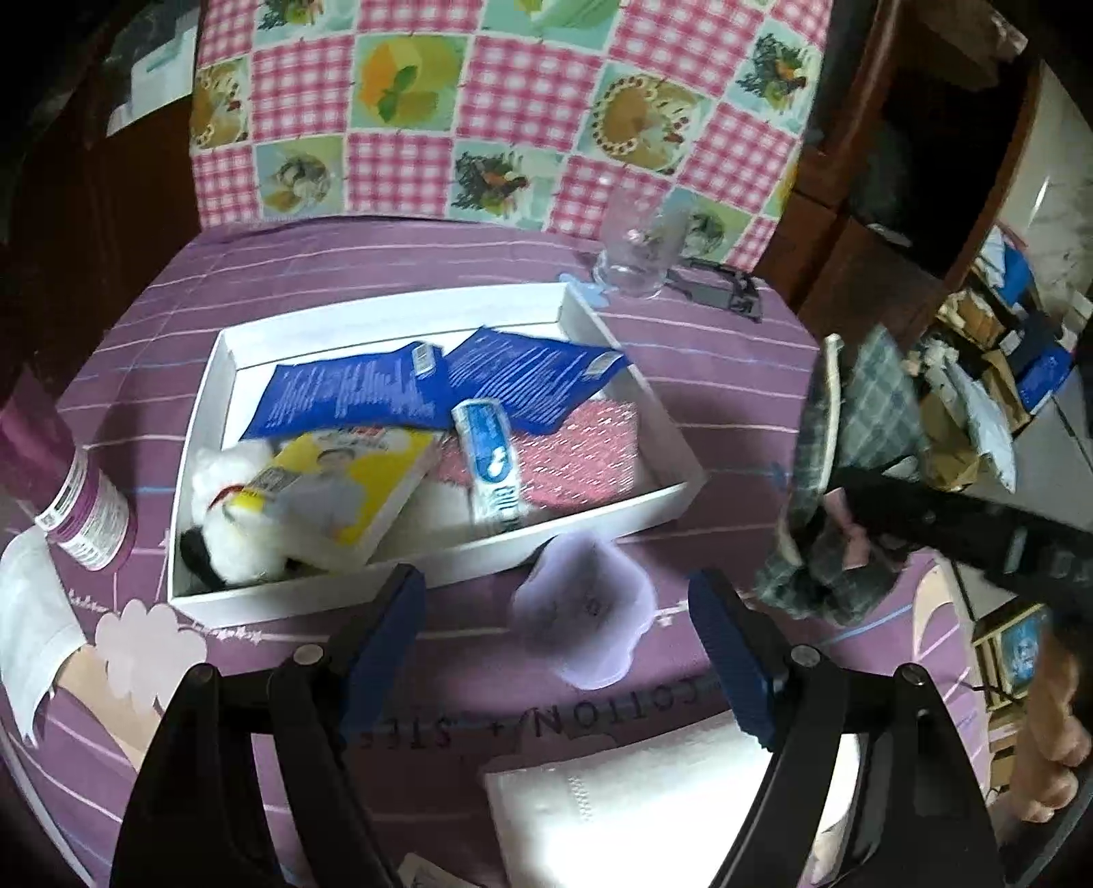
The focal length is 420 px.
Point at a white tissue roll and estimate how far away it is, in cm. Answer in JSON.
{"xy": [647, 807], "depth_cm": 9.6}
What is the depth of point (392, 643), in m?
0.087
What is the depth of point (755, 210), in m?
0.417
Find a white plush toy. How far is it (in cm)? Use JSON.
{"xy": [232, 519], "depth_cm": 13.3}
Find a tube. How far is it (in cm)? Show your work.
Position in the image: (489, 465)
Edge pixels: (478, 399), (501, 521)
Span in the image = √((501 − 478)² + (521 − 399)²) = 124 px
Real span ≈ 6.2 cm
Depth = focal length × real span ÷ span in the image = 420 × 6.2 ÷ 124 = 21.0 cm
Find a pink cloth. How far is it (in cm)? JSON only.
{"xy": [587, 449], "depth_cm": 22.4}
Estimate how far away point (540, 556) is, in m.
0.182
